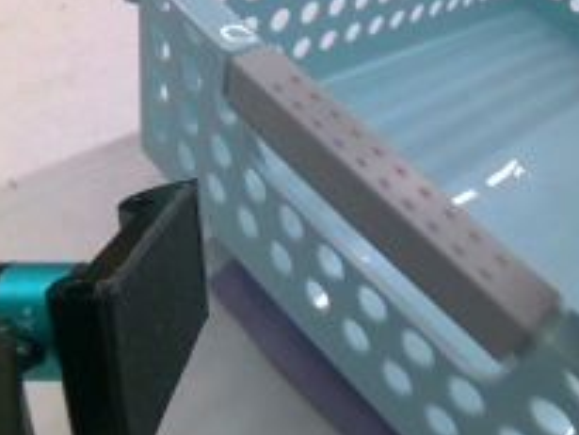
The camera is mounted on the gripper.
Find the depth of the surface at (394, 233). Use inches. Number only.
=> 4.3
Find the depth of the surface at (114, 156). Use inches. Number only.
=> 10.2
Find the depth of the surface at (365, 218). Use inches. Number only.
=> 4.6
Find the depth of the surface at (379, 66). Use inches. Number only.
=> 12.2
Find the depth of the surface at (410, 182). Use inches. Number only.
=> 4.5
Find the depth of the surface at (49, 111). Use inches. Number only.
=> 10.7
